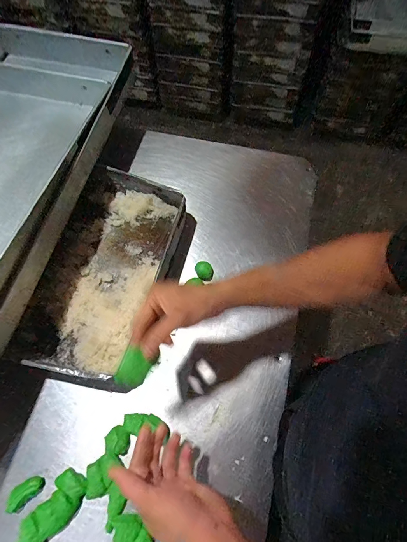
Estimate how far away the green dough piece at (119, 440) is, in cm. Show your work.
Edges: (117, 425), (117, 456)
True span ≈ 4.8 cm
Span in pixels = 456 - 425 = 31 px
Focal length ≈ 310 px
Depth = focal length · true span / span in pixels = 310 · 4.8 / 31 = 48.0 cm
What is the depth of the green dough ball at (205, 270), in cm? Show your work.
Edges: (203, 260), (203, 281)
True span ≈ 4.0 cm
Span in pixels = 281 - 260 = 21 px
Depth = focal length · true span / span in pixels = 310 · 4.0 / 21 = 59.0 cm
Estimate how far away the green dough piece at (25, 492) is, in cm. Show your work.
Edges: (5, 511), (43, 477)
True span ≈ 7.6 cm
Span in pixels = √((43 - 5)² + (511 - 477)²) = 51 px
Depth = focal length · true span / span in pixels = 310 · 7.6 / 51 = 46.2 cm
